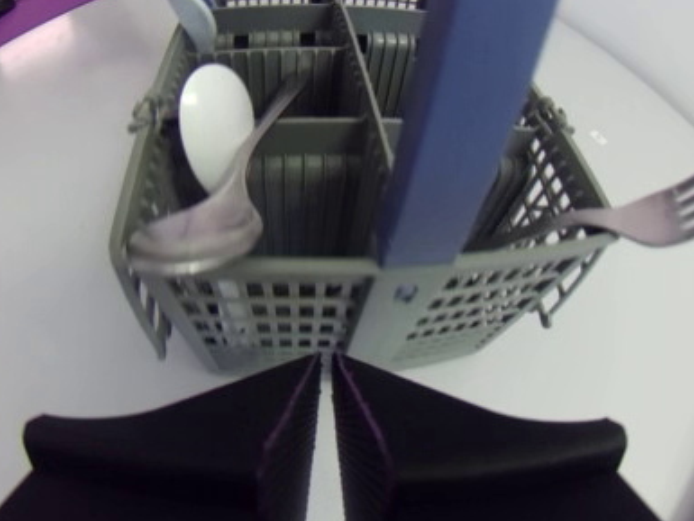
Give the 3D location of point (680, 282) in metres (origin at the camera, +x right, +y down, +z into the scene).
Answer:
(0.278, 0.019, 0.258)

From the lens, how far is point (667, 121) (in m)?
0.40

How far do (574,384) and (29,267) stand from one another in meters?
0.34

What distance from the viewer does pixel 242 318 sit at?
0.458 feet

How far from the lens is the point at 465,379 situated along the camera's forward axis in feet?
0.67

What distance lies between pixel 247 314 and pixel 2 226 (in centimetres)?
23.2

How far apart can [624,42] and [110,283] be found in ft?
2.30

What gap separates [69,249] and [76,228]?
0.056 ft

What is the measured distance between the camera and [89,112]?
0.28 m

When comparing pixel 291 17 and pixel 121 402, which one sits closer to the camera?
pixel 121 402

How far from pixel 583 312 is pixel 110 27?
544 mm

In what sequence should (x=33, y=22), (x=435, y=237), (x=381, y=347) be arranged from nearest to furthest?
(x=435, y=237) → (x=381, y=347) → (x=33, y=22)

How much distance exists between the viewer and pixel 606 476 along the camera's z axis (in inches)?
1.68

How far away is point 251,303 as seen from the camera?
132mm

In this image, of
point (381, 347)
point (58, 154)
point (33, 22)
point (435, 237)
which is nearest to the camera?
point (435, 237)

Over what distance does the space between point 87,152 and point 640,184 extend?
48.1 cm

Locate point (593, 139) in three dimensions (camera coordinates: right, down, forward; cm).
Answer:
(24.2, -11.6, 33.6)

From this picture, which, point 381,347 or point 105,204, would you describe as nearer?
point 381,347

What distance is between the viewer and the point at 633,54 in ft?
1.48

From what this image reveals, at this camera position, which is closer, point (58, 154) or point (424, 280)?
point (424, 280)

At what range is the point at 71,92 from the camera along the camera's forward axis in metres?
0.30

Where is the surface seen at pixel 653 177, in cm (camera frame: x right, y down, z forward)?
(31.0, -8.2, 32.3)

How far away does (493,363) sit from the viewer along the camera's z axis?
210 mm
